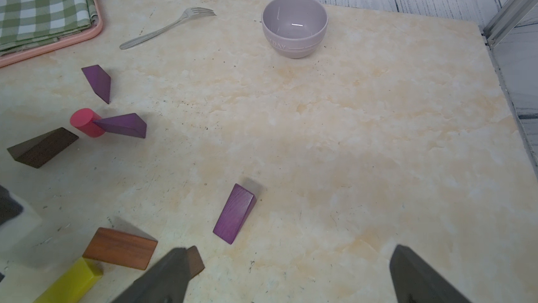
TCP to the lilac bowl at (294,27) along tool axis - 38.0 cm.
sensor-to-pink cylinder distance - 29.8 cm.
vertical error from the tool axis to the lilac bowl, wrist view - 6.9 cm up.
distance from fingertips to the brown wedge at (41,147) - 39.0 cm.
the pink cylinder left-right relation to gripper - Left.
gripper advance to level with the lone purple wedge at (236,212) - 13.0 cm.
fingertip-to-lilac bowl lateral offset - 0.1 cm right.
